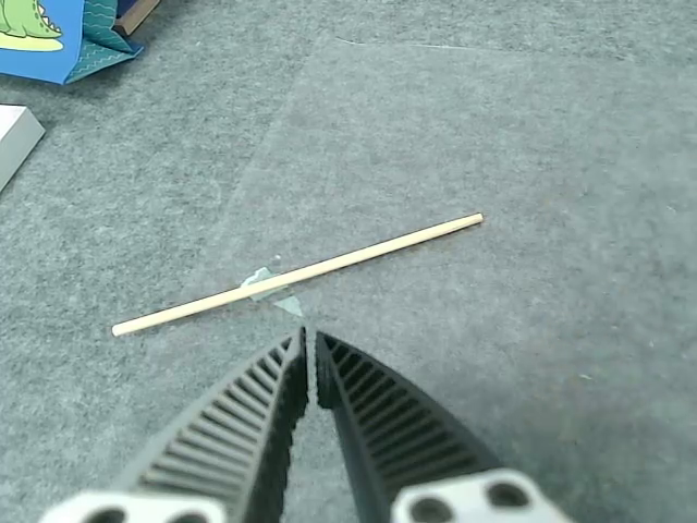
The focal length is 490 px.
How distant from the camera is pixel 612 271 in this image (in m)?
0.232

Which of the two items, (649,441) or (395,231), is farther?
(395,231)

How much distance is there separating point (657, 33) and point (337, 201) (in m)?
0.249

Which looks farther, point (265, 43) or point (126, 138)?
point (265, 43)

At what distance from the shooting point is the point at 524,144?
28.3cm

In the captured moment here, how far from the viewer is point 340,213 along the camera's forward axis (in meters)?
0.269

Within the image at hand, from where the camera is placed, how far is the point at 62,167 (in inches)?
12.29

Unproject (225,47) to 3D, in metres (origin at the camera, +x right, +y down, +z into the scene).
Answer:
(-0.089, -0.159, 0.366)

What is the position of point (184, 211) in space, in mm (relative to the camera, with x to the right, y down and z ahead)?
(-92, -29, 281)

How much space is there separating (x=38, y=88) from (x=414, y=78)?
0.900 feet

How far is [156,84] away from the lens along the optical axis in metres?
0.350

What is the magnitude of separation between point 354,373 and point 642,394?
14.9 centimetres

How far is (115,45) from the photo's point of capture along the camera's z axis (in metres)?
0.359

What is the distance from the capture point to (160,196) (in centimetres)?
29.0

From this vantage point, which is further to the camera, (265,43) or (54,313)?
(265,43)

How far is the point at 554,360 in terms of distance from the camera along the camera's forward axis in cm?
21.2

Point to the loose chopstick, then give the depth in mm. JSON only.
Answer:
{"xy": [293, 274], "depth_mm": 248}

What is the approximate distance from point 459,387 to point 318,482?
0.228 ft
